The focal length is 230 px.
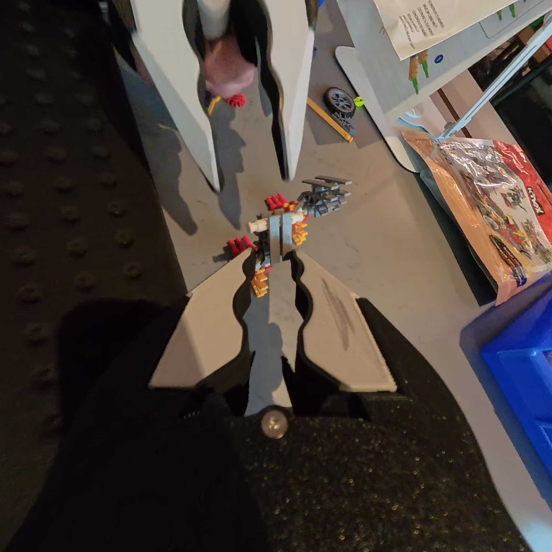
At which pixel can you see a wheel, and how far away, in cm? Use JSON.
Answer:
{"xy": [340, 103], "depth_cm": 29.5}

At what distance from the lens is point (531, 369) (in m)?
0.194

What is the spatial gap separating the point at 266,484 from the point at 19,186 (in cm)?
19.4

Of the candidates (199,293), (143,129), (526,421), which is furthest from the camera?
(526,421)

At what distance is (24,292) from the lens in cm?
12.0

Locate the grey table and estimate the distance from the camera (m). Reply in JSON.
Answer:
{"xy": [373, 254], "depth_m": 0.239}

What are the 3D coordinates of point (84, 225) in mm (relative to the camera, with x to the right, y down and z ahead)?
(-114, -30, 138)

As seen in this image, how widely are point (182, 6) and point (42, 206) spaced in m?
0.126

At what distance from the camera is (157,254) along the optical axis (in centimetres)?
14.7

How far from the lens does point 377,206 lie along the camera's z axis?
264 millimetres

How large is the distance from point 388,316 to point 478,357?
0.117m

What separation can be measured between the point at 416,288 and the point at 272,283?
6.29 inches

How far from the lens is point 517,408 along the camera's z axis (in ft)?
0.721

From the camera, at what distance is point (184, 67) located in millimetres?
98

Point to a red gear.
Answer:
(234, 100)

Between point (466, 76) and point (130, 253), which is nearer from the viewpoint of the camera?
point (130, 253)

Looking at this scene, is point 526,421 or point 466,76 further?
point 466,76

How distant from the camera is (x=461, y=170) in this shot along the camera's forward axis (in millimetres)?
343

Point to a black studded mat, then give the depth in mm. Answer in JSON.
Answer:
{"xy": [74, 179], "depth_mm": 144}

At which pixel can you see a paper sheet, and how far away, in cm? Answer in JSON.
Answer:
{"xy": [433, 30], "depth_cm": 17.0}

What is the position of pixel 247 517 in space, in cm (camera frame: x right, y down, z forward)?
(-0.5, 4.1, 3.9)

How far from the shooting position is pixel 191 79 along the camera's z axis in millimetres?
99

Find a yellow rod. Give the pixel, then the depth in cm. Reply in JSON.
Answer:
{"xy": [328, 119], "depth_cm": 27.7}
